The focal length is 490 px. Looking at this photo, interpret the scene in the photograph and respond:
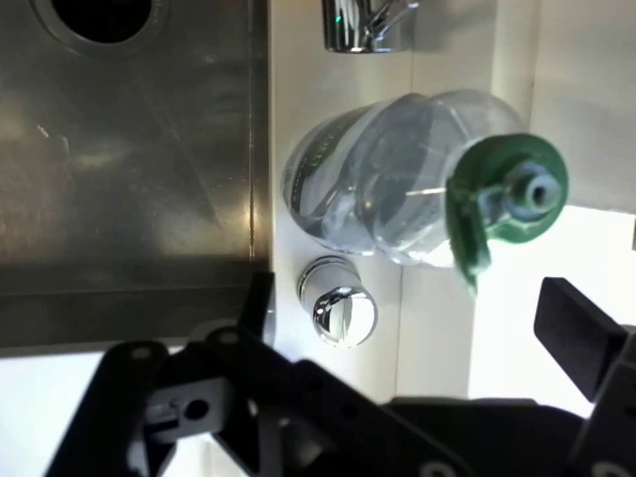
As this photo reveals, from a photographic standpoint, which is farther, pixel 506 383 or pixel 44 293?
pixel 44 293

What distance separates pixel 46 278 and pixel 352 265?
31.3cm

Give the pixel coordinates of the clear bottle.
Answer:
[417, 182]

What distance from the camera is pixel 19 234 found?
0.458 m

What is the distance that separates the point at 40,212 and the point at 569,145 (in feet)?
1.461

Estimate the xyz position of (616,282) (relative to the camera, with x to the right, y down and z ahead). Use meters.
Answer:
(0.172, 0.025, 0.281)

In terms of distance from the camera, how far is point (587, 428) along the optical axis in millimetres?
78

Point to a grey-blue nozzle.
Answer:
(522,187)

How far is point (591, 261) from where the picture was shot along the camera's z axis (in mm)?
273

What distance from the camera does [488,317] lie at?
0.263 metres

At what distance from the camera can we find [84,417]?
0.288 ft

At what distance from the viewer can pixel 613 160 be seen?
0.204m

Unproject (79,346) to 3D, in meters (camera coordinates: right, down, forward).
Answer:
(-0.162, 0.073, 0.330)

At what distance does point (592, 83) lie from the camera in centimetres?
21.3

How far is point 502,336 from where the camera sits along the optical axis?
267mm

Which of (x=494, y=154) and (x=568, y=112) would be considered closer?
(x=494, y=154)

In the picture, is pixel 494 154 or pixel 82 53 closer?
pixel 494 154

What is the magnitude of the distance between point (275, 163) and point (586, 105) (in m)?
0.186

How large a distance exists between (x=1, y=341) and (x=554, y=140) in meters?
0.370
